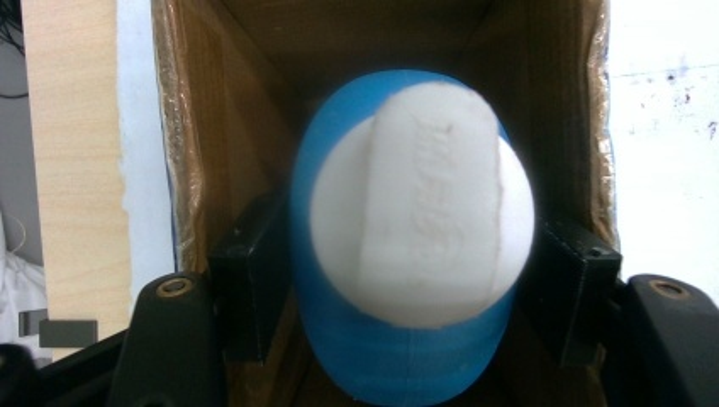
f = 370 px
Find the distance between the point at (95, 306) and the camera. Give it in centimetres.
27.8

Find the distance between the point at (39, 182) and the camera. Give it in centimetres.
28.1

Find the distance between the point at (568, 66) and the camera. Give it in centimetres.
8.7

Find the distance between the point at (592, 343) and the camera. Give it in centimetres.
7.3

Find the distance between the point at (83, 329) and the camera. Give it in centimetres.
27.9

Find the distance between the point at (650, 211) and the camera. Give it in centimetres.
23.6

